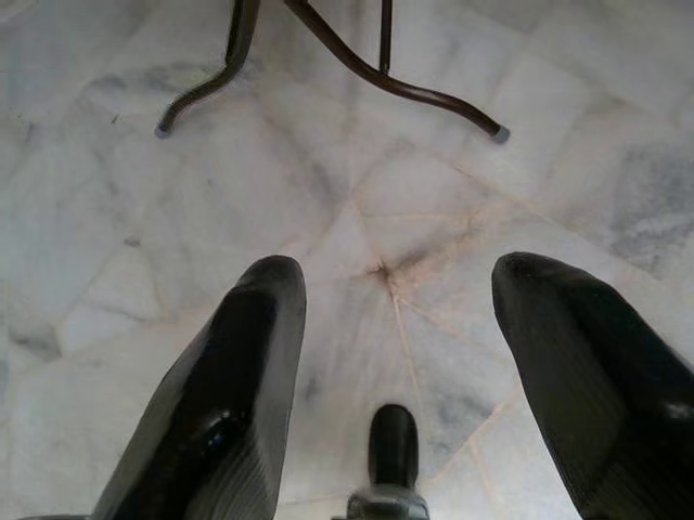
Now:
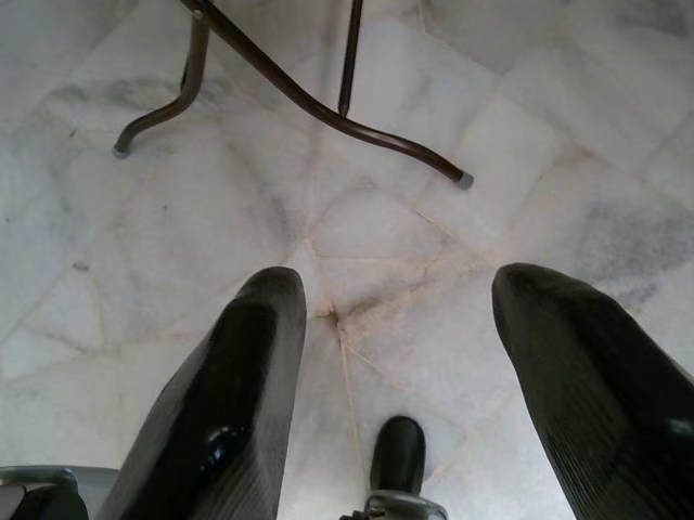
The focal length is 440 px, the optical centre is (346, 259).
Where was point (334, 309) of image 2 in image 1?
[383, 264]
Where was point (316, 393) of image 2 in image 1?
[372, 344]
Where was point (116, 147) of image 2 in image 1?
[160, 127]
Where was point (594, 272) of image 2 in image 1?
[635, 212]
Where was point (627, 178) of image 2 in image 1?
[661, 121]
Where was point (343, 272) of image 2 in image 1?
[389, 229]
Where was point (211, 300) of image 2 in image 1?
hidden
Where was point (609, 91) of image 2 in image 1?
[635, 42]
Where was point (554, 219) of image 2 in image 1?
[592, 165]
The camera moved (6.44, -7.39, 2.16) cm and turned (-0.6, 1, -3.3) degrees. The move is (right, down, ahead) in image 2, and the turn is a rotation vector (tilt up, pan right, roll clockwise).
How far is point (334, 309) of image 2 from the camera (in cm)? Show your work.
Match in image 1: (383, 264)
Lens distortion: small
Corrected for the turn = (383, 264) rotated by (0.6, -1, 3.3) degrees = (375, 261)
Parallax in y = 261 - 309 = -48 px
Pixels from centre = 261 - 259 = 2 px
Depth = (focal length * move down - pixels from centre * move ahead) / parallax = (440 * (-7.39) - 2 * 2.16) / (-48) = (-3251.6 - 4.32) / (-48) = -3255.92 / (-48) = 67.8 cm
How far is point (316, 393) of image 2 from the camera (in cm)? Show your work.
Match in image 1: (372, 344)
Lens distortion: small
Corrected for the turn = (372, 344) rotated by (0.6, -1, 3.3) degrees = (359, 340)
Parallax in y = 340 - 393 = -53 px
Pixels from centre = 340 - 259 = 81 px
Depth = (focal length * move down - pixels from centre * move ahead) / parallax = (440 * (-7.39) - 81 * 2.16) / (-53) = (-3251.6 - 174.96) / (-53) = -3426.56 / (-53) = 64.7 cm
